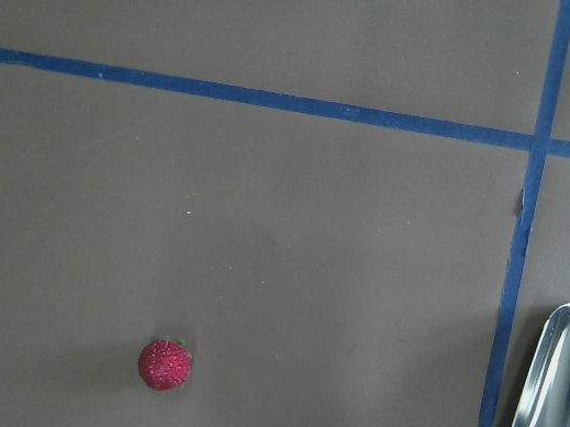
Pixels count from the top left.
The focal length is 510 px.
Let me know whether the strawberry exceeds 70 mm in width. No
